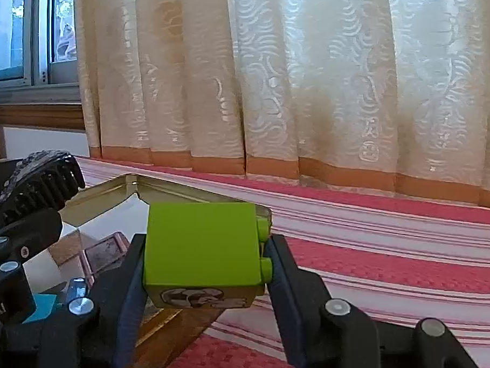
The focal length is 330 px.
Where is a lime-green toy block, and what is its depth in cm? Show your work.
Position in the image: (201, 261)
Edges: (144, 255), (260, 255)
Apparent size = 260 - 144 = 116 px
Real size ~ 3.8 cm
Depth = focal length * real size / apparent size = 330 * 3.8 / 116 = 10.8 cm
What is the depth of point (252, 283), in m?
0.10
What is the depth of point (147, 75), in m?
0.55
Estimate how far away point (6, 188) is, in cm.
14.8
